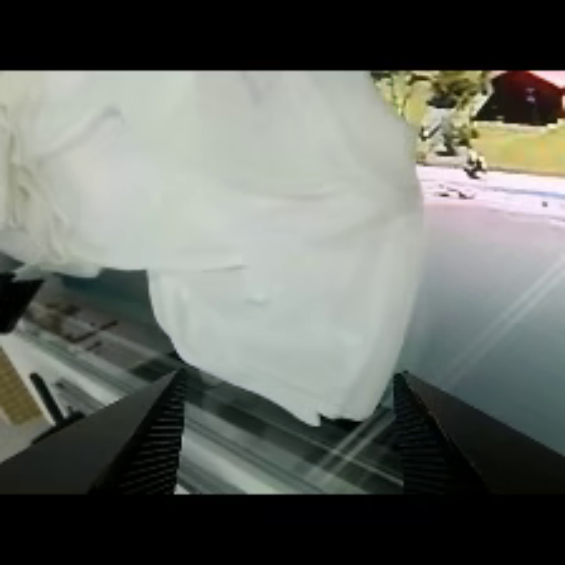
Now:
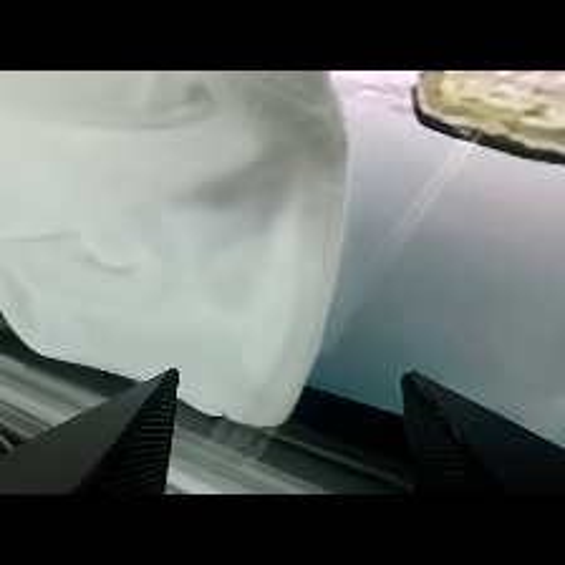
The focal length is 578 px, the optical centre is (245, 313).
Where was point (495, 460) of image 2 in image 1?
on the gripper
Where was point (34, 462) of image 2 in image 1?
on the gripper
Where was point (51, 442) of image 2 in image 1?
on the gripper
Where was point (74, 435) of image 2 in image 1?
on the gripper
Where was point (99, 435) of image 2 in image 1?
on the gripper
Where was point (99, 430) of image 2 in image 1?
on the gripper
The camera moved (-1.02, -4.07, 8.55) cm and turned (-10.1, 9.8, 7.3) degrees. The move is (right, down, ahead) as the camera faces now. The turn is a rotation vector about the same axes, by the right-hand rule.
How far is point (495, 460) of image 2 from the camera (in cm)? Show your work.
In image 1: it moves with the camera, so can't triangulate
Depth ≈ 12.6 cm
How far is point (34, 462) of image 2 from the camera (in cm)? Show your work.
In image 1: it moves with the camera, so can't triangulate
Depth ≈ 11.5 cm
